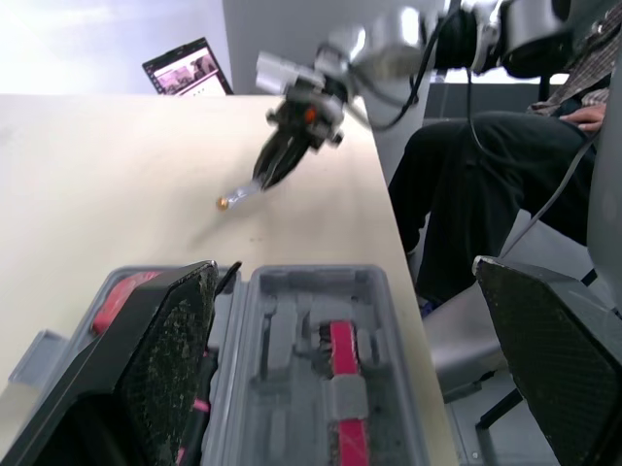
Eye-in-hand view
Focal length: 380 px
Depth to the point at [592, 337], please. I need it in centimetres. It's roughly 6.3 centimetres from the lens.
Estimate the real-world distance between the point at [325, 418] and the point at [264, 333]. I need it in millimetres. Around 77 millimetres, point to point.
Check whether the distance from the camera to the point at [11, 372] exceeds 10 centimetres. Yes.
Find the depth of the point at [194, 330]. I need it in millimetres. 85 millimetres.
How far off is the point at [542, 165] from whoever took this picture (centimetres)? 82.1 centimetres, roughly.
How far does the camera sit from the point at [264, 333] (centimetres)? The camera is 28.7 centimetres from the point at [264, 333].
